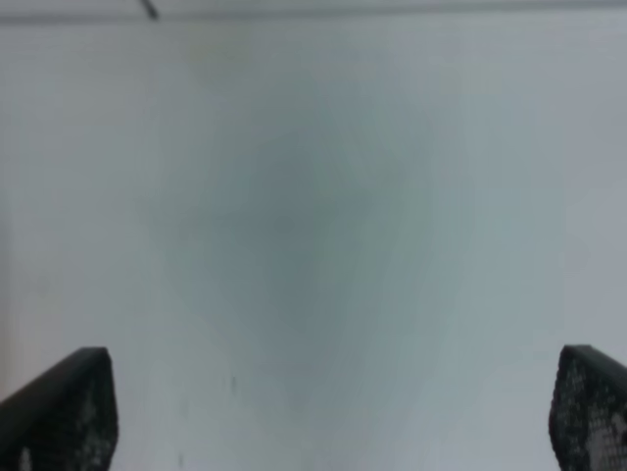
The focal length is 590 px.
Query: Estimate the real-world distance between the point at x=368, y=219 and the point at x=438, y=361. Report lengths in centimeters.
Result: Around 9.6 centimeters.
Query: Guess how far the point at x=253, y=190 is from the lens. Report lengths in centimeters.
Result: 36.5 centimeters, roughly.
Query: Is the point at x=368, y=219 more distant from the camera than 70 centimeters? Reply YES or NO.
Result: NO
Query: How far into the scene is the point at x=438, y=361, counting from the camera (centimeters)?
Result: I'd say 35.8 centimeters.
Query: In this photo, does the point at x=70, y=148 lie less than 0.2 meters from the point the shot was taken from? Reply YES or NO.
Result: NO
